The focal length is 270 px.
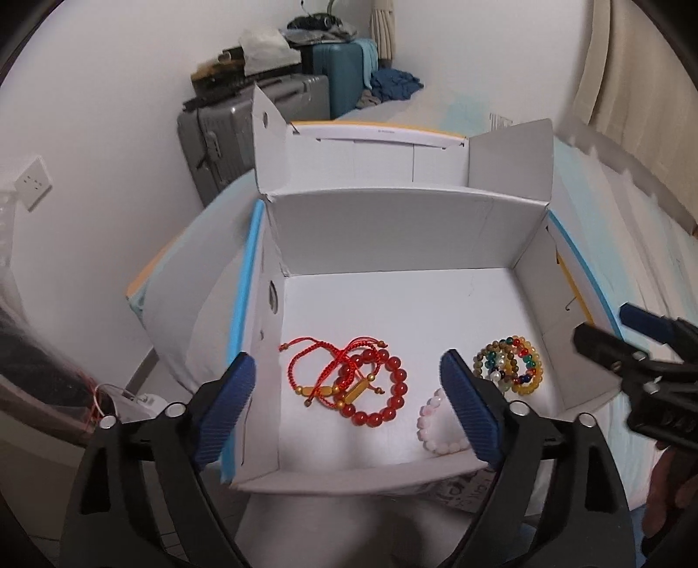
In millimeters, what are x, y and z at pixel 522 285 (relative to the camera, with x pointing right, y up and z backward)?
(253, 2, -328)

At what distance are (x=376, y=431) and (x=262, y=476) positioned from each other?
11.5 centimetres

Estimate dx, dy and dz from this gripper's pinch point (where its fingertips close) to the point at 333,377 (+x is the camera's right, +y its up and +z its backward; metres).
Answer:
(-0.013, -0.055, -0.125)

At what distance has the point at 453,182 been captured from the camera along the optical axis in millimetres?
464

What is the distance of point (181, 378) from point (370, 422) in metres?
0.26

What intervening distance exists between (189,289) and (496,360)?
398mm

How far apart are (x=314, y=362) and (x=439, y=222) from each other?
0.20m

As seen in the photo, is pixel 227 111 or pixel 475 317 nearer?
pixel 475 317

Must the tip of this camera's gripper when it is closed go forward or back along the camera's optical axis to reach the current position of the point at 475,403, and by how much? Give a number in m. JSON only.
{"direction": "back", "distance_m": 0.054}

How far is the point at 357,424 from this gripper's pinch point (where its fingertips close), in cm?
13.6

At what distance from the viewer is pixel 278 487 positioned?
4.56 inches

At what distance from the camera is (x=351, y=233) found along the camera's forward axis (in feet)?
0.92

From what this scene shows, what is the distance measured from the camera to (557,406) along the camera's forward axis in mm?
225

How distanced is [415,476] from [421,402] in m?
0.12

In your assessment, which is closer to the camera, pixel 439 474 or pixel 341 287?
pixel 439 474

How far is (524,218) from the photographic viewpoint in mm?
273

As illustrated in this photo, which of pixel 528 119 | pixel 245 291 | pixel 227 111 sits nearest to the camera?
pixel 245 291

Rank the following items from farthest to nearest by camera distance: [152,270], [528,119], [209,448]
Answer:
[528,119] → [152,270] → [209,448]

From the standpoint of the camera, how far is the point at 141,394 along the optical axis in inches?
28.04

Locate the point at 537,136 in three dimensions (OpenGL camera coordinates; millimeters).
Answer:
(259, 204, -252)

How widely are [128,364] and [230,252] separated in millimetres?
743

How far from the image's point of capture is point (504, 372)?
0.25 meters

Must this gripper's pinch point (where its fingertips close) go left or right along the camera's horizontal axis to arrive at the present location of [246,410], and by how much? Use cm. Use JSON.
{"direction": "left", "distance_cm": 6.4}

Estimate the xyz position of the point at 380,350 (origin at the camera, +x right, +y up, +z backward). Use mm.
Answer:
(34, -65, -265)

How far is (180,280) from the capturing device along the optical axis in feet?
1.11

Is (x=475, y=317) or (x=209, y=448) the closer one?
(x=209, y=448)

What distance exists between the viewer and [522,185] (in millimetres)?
306
